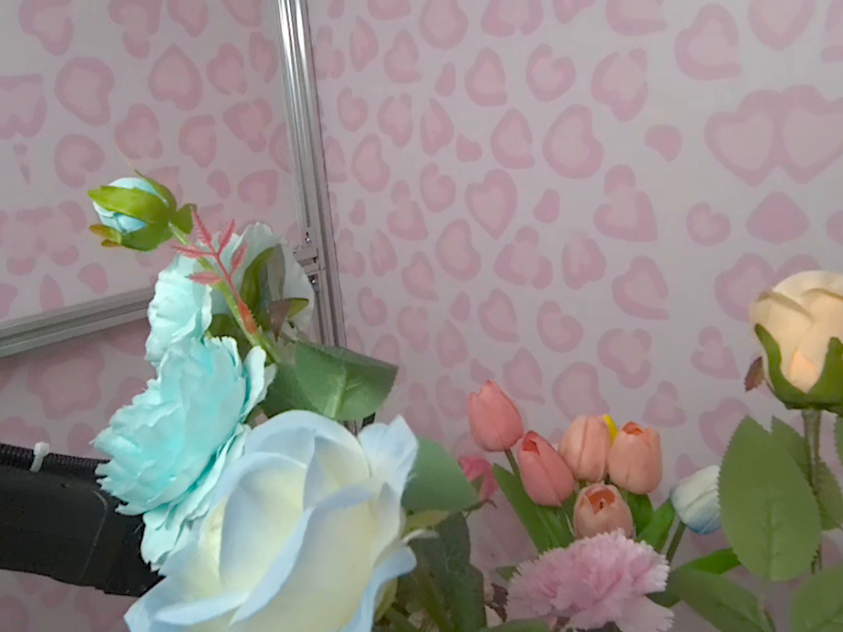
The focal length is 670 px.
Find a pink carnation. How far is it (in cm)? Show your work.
Location: (588, 584)
Edge pixels: (519, 567), (659, 591)
Apparent size = √((659 − 519)² + (591 − 567)²) = 142 px
True size ≈ 6.1 cm
Distance from the camera = focal length × true size / apparent size = 670 × 6.1 / 142 = 28.8 cm
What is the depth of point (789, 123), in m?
0.577
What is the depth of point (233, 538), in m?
0.166
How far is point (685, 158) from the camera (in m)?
0.641
